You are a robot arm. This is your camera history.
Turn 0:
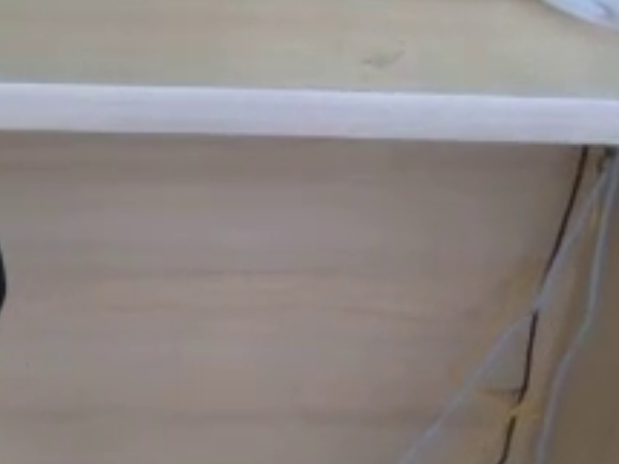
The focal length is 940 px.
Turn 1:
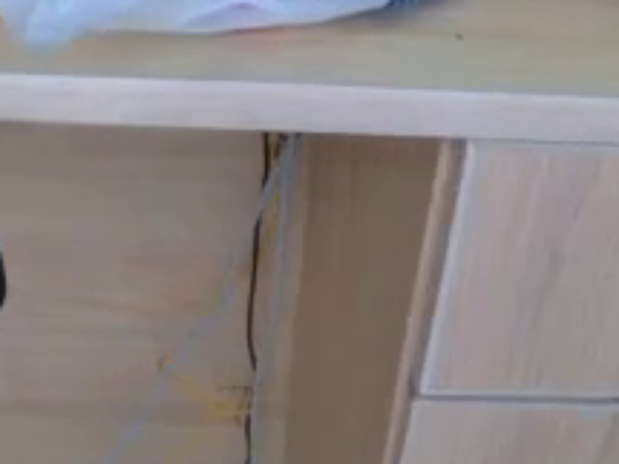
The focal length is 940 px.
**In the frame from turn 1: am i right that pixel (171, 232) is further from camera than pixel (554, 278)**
yes

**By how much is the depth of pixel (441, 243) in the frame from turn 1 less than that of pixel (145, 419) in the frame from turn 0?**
679 millimetres

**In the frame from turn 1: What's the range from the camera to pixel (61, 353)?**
~1008 millimetres

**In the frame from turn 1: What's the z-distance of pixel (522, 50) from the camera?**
~383 millimetres

